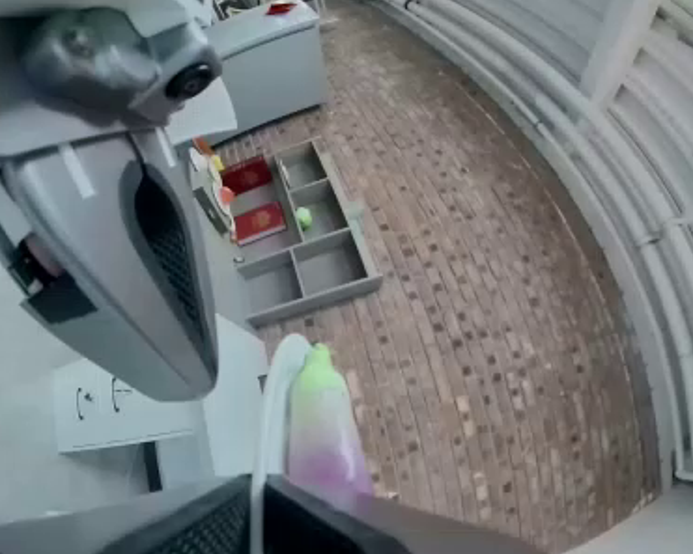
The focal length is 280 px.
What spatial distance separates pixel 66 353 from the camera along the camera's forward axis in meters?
0.705

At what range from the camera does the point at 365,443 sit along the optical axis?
99.5 cm

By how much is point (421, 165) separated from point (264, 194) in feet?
2.716

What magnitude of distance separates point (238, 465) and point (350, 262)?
92.9 cm

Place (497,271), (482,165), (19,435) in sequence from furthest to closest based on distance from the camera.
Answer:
(482,165) > (497,271) > (19,435)

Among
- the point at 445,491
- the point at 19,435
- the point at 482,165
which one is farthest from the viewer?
the point at 482,165

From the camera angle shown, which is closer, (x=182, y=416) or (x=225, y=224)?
(x=182, y=416)

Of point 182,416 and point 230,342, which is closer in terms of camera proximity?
point 182,416

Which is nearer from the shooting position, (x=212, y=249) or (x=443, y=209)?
(x=212, y=249)

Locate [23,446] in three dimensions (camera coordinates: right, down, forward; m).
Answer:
(-0.984, 0.501, 0.393)

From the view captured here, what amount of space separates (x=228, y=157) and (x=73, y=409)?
161.2 centimetres

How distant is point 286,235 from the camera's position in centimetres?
133.7

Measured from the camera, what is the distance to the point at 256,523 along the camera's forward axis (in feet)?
0.263

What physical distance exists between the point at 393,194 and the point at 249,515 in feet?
4.811

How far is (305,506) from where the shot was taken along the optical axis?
0.069m

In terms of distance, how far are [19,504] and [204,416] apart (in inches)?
29.43

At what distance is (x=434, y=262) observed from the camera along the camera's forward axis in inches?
50.50

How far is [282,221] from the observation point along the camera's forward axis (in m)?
1.351

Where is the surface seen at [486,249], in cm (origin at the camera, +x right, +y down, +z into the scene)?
(63.0, -13.7, 129.9)

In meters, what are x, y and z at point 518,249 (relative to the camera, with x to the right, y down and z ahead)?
(0.788, -0.146, 1.296)

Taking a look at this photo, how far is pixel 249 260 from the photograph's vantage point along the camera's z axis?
1.300 metres

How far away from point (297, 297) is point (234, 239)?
15.97 inches

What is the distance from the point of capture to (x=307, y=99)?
1629 millimetres
